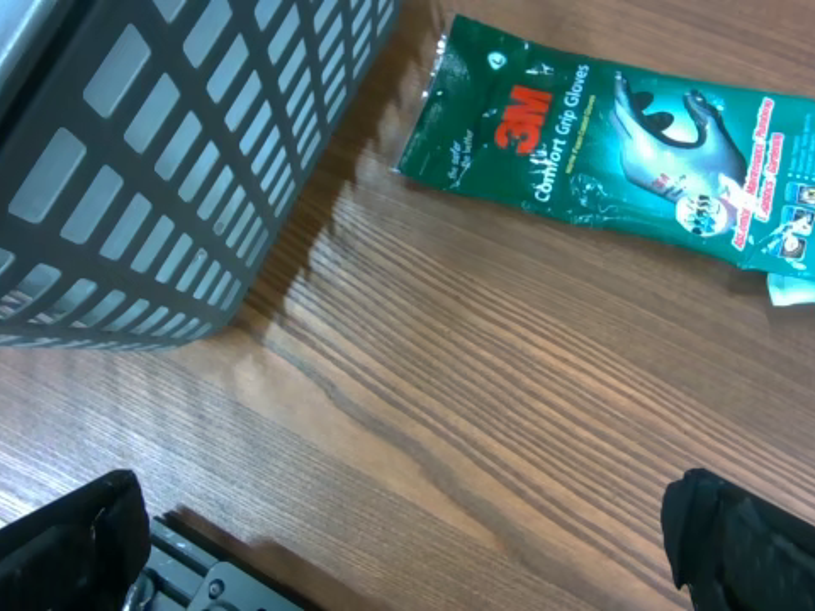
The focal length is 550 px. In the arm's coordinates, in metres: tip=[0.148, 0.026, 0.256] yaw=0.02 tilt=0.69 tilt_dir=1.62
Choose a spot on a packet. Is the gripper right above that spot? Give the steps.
Packet: pixel (715, 168)
Where the gripper would land: (422, 456)
Error right in the image: about 0.198 m
Error up in the image: about 0.189 m
Image right, in the arm's axes = (cos(yaw), sin(yaw)) = (cos(0.02), sin(0.02)) = (1.000, 0.020)
Image up, in the arm's axes = (-sin(yaw), cos(yaw)) = (-0.020, 1.000)
Move = error right * image right + error up * image up = 0.198 * (1.000, 0.020) + 0.189 * (-0.020, 1.000) = (0.194, 0.193) m
New position = tip + move = (0.148, 0.026) + (0.194, 0.193) = (0.342, 0.219) m
Length of the move = sqrt(0.194^2 + 0.193^2) = 0.274 m
Lined up (within 0.02 m)? 0.274 >= 0.02, so no
